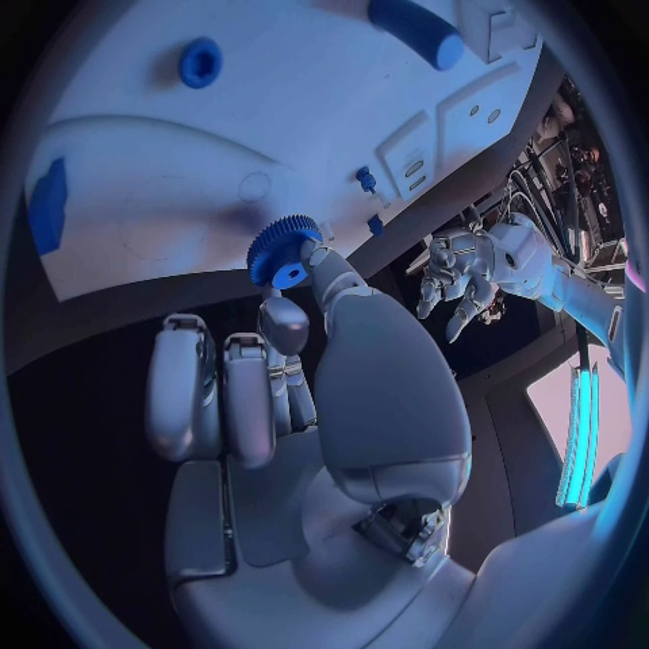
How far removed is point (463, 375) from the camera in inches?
87.87

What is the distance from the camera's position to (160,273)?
0.370 feet

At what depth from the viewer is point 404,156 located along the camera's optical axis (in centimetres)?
13.0

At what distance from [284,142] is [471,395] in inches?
110.77

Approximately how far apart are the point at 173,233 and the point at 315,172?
107mm

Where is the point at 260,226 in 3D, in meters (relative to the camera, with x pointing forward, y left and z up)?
(0.143, 0.050, 0.068)

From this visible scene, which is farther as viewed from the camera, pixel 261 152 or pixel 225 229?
pixel 225 229

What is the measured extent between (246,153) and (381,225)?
20.3 centimetres

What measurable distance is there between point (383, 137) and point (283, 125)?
0.091 meters

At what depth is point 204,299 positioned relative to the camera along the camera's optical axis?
19.8 cm

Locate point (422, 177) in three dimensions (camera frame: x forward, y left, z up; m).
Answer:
(0.174, -0.127, 0.144)

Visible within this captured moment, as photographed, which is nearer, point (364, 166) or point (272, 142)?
point (272, 142)

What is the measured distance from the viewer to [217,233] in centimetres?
12.0

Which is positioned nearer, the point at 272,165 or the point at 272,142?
the point at 272,142

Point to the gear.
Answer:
(281, 249)

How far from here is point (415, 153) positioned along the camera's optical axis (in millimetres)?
130

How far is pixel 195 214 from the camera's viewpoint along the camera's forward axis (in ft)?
0.306

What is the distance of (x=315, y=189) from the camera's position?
0.450 ft
